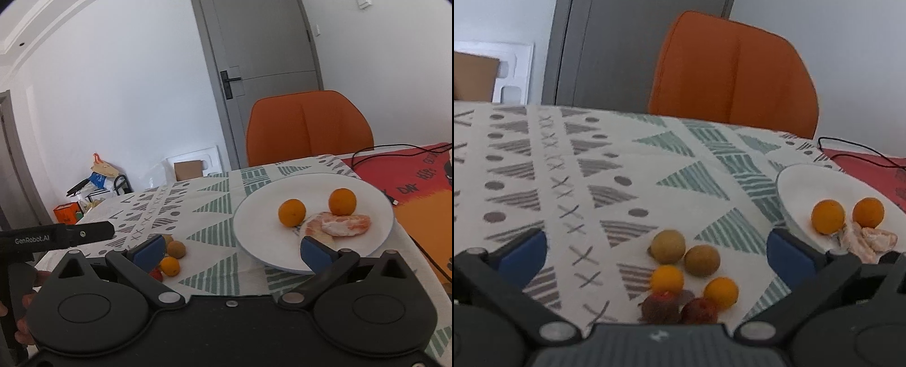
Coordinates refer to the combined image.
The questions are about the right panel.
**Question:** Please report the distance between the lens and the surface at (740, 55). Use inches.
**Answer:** about 31.5 in

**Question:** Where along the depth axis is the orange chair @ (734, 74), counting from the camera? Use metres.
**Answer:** about 0.804 m

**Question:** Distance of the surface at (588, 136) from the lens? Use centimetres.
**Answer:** about 39.2 cm

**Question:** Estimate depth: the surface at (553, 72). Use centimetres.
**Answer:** about 149.3 cm

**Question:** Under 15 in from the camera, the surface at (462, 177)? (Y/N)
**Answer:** Y

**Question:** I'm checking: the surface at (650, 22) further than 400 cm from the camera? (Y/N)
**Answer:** N

